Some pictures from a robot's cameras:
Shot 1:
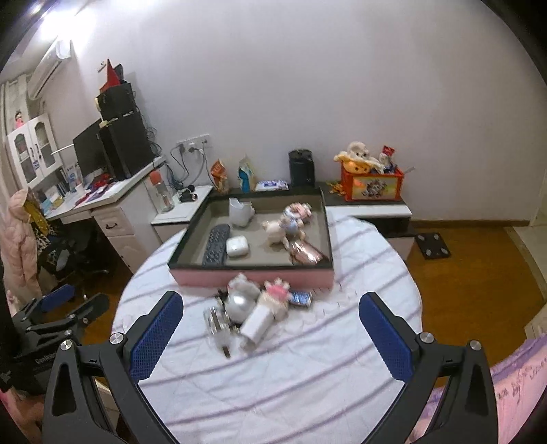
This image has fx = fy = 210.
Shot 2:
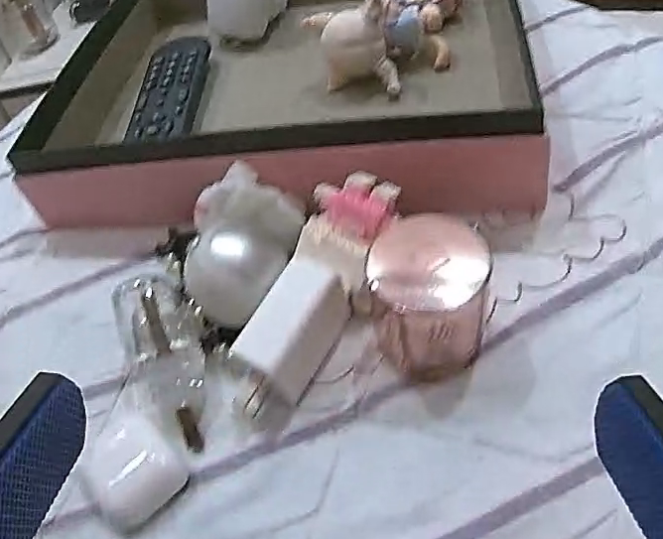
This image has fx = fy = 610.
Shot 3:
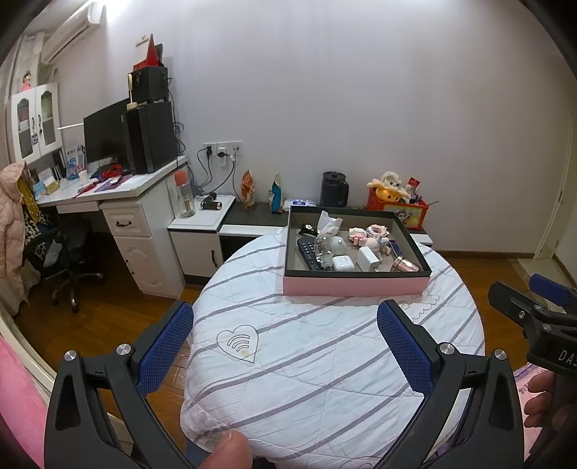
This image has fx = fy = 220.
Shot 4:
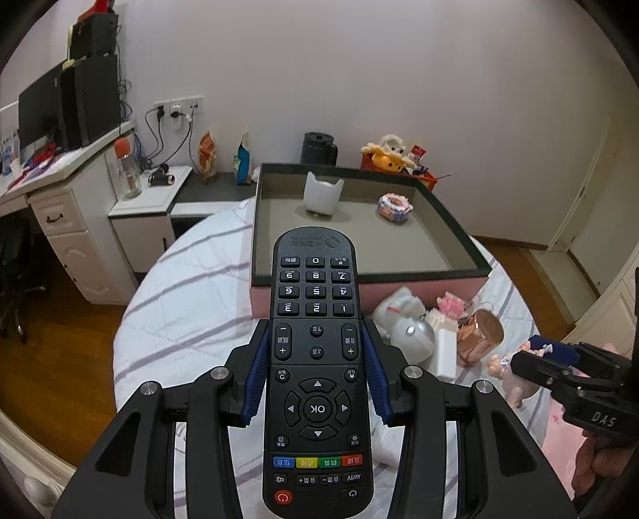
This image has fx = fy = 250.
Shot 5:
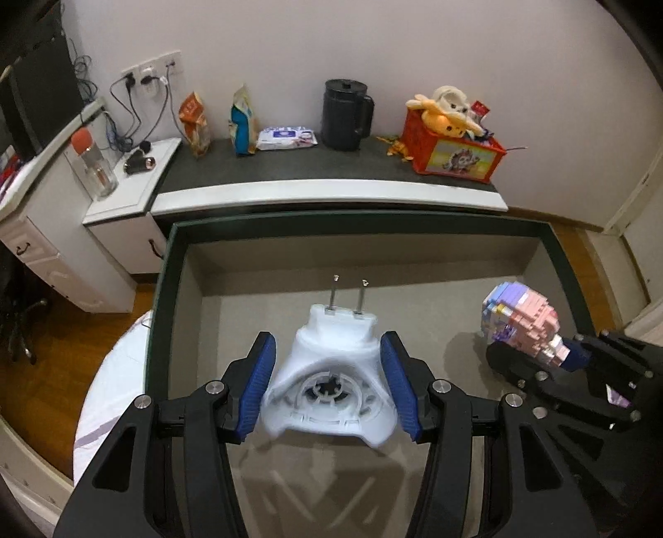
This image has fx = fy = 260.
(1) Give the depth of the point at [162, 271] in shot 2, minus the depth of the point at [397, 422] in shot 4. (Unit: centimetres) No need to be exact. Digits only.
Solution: 24
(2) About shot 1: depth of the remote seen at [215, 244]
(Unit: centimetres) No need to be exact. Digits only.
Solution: 42
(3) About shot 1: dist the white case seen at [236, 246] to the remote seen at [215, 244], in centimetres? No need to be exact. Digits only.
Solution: 5
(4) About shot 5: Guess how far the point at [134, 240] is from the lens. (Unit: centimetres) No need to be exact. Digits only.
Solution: 68
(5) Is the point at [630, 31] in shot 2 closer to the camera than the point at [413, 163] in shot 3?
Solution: yes
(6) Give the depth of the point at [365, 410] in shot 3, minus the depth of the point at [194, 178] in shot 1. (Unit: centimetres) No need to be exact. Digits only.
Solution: -113
